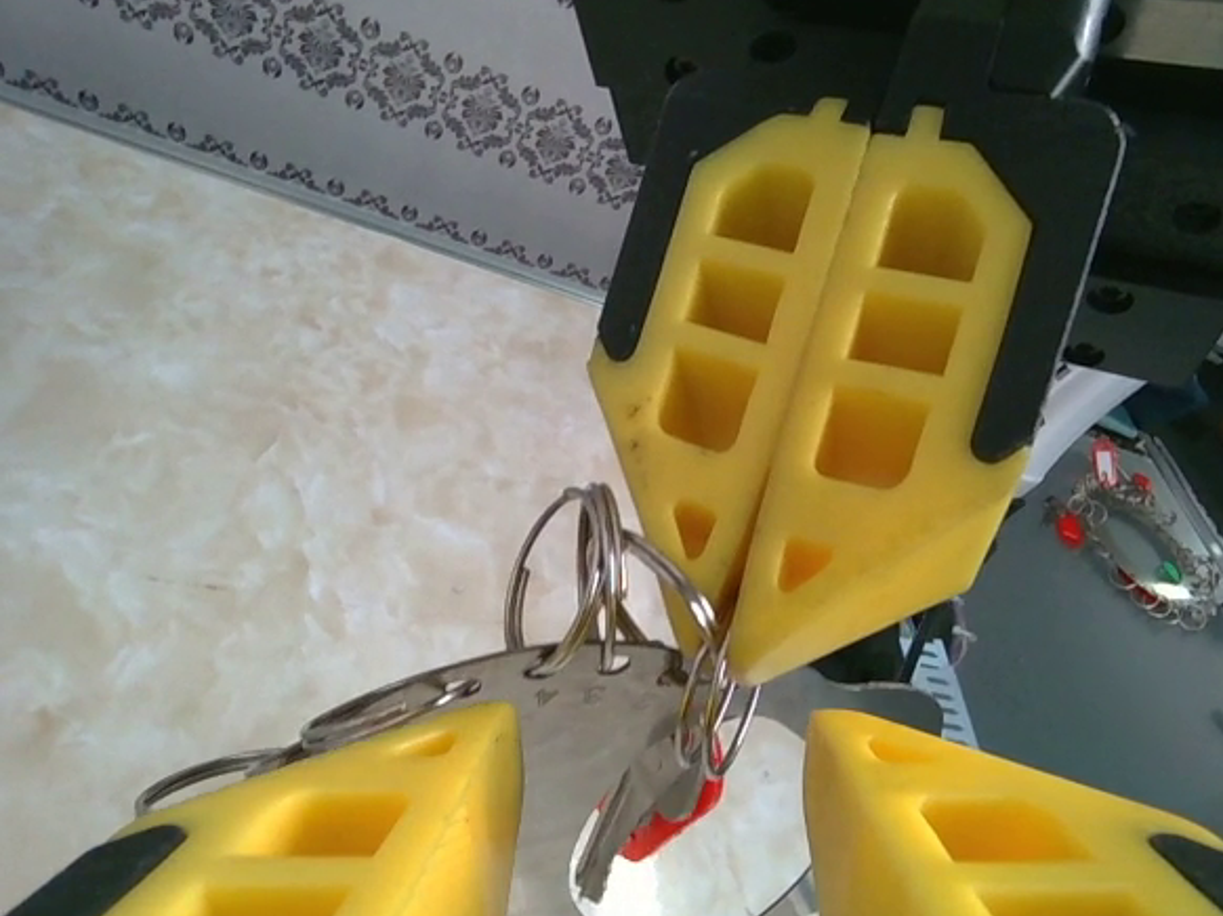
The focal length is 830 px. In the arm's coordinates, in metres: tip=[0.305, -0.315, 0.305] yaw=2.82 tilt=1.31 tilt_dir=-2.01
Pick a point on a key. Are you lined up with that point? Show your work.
Key: pixel (669, 814)
Spot straight below the gripper: (594, 823)
Gap right in the image ≈ 0.010 m
Gap up in the image ≈ 0.002 m
Image right, in the arm's axes = (cos(yaw), sin(yaw)) = (cos(2.82), sin(2.82)) = (-0.949, 0.316)
Image up, in the arm's axes = (-sin(yaw), cos(yaw)) = (-0.316, -0.949)
Move = gap right * image right + gap up * image up = 0.010 * (-0.949, 0.316) + 0.002 * (-0.316, -0.949) = (-0.010, 0.001) m
New position = tip + move = (0.305, -0.315) + (-0.010, 0.001) = (0.295, -0.314) m
Distance to move = sqrt((-0.010)^2 + 0.001^2) = 0.010 m
Lined up (within 0.02 m)? 0.010 < 0.02, so yes
